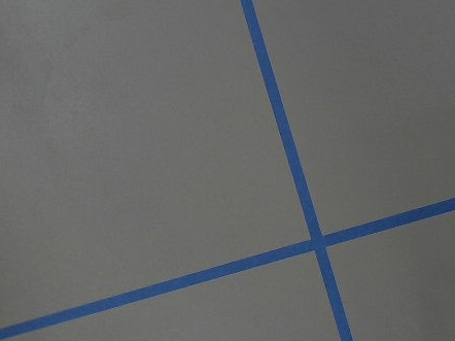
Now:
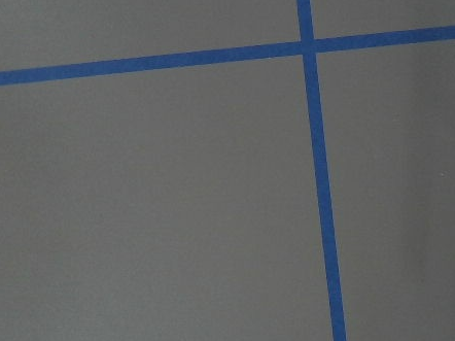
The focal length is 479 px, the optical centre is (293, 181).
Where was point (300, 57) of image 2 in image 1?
[312, 252]
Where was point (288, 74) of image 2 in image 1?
[306, 268]
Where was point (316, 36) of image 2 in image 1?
[324, 233]
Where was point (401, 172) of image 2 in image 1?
[421, 337]
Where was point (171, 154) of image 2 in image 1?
out of view
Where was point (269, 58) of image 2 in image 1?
[287, 257]
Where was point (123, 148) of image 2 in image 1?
out of view
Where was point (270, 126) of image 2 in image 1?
[298, 314]
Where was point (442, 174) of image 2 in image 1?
out of view
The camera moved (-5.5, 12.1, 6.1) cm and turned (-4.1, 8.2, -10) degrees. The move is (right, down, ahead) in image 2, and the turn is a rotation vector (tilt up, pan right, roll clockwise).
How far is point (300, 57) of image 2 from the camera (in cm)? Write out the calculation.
In image 1: (312, 252)
Lens distortion: small
Without the rotation = (312, 252) rotated by (4.1, -8.2, 10) degrees = (234, 214)
Disparity in y = 214 - 57 = 157 px
Pixels from centre = 214 - 181 = 33 px
Depth = (focal length · move down - pixels from centre · move ahead) / disparity = (479 · 12.1 - 33 · 6.1) / 157 = (5795.9 - 201.3) / 157 = 5594.6 / 157 = 35.6 cm
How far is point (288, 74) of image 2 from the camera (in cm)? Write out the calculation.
In image 1: (306, 268)
Lens distortion: small
Without the rotation = (306, 268) rotated by (4.1, -8.2, 10) degrees = (225, 229)
Disparity in y = 229 - 74 = 155 px
Pixels from centre = 229 - 181 = 48 px
Depth = (focal length · move down - pixels from centre · move ahead) / disparity = (479 · 12.1 - 48 · 6.1) / 155 = (5795.9 - 292.8) / 155 = 5503.1 / 155 = 35.5 cm
